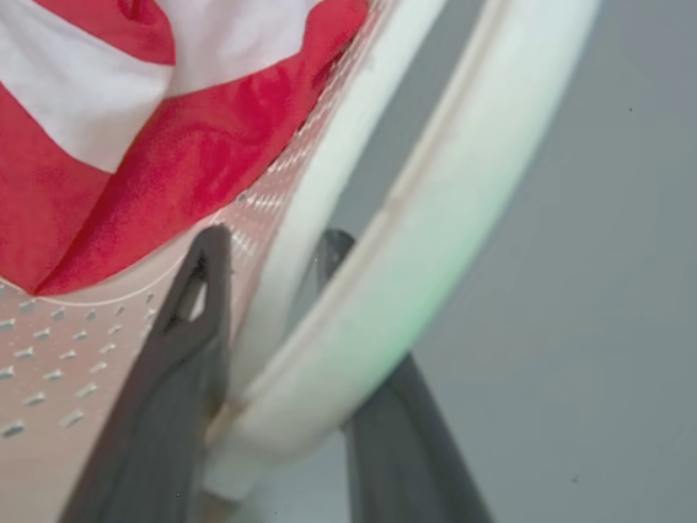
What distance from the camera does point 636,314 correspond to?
1.550ft

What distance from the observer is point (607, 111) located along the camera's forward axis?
0.461m

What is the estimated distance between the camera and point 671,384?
0.478 metres

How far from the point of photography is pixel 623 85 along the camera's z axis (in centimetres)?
46.2

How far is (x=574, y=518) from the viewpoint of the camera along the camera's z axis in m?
0.449

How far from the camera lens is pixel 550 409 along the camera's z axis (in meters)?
0.447

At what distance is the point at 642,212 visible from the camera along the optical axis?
1.548 feet
